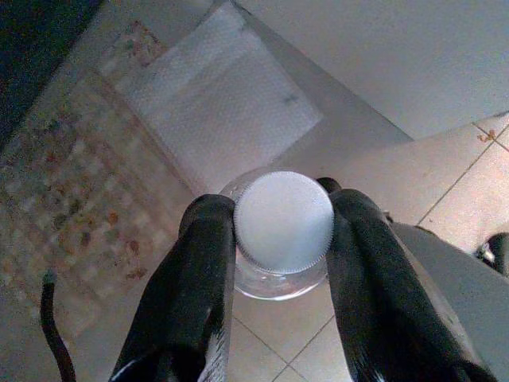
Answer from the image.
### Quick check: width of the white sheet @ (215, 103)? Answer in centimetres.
28 cm.

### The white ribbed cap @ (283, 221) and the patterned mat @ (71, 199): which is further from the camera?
The patterned mat.

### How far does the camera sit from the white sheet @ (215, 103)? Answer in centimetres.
62 cm.

